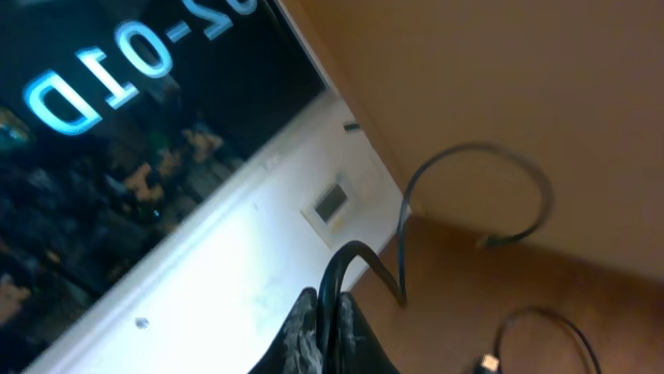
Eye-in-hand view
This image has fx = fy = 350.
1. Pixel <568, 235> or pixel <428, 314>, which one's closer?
Pixel <568, 235>.
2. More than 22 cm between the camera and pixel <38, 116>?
Yep.
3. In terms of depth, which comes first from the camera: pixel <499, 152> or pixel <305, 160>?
Pixel <499, 152>.
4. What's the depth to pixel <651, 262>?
About 51.7 cm.
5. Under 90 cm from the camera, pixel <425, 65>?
Yep.
